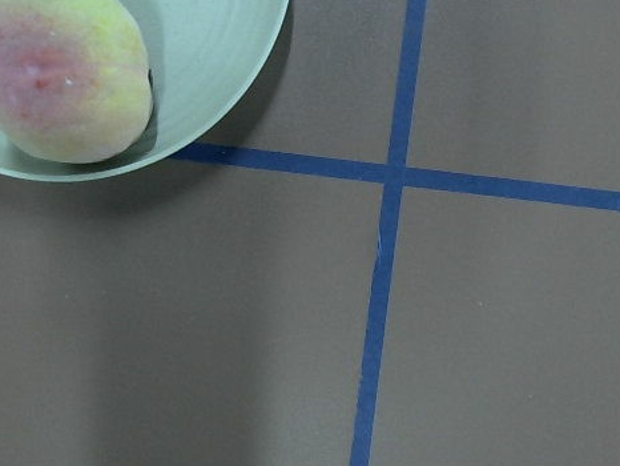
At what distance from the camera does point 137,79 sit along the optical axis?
29.0 cm

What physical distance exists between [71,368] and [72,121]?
5.57 inches

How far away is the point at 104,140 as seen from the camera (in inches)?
11.33

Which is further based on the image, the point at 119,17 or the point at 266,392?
the point at 266,392

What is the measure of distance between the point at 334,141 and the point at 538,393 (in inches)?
6.99

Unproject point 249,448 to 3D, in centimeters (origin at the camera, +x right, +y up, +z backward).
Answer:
(-3.3, -11.8, -33.6)

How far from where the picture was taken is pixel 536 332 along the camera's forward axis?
334 millimetres

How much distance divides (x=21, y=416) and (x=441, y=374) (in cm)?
23.1

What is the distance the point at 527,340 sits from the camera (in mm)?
334

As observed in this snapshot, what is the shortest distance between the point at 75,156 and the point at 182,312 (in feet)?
0.329

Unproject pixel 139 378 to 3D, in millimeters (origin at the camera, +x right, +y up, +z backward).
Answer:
(-94, -80, -337)

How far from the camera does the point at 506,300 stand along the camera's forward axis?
0.334 metres

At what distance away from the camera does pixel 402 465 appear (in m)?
0.335

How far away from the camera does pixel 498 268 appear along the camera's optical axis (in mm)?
334

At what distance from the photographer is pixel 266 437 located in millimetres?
336

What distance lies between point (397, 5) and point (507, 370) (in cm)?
20.8

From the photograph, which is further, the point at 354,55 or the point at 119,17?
the point at 354,55

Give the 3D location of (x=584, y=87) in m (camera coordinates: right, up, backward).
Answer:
(0.149, 0.079, -0.332)

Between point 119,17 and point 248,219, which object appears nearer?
point 119,17

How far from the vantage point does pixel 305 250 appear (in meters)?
0.335

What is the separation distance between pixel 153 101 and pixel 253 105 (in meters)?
0.053
